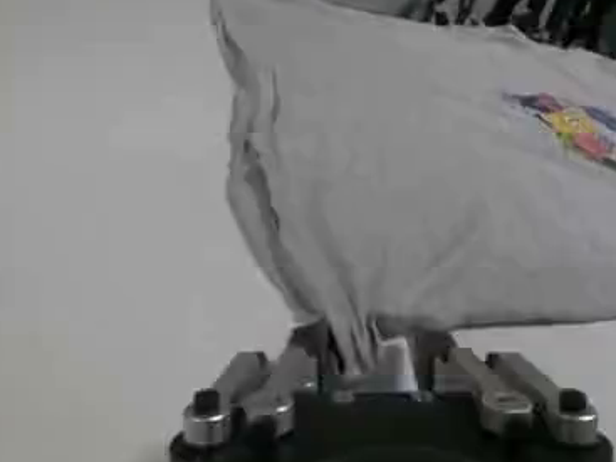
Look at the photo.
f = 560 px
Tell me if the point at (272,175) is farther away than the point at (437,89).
No.
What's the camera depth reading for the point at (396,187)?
Roughly 34.7 cm.
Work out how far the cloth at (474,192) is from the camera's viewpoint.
Roughly 36.0 cm.
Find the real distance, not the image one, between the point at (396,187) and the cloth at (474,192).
Roughly 5.5 cm.
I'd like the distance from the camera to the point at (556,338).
Roughly 26.6 cm.
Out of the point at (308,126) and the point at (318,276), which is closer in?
The point at (318,276).
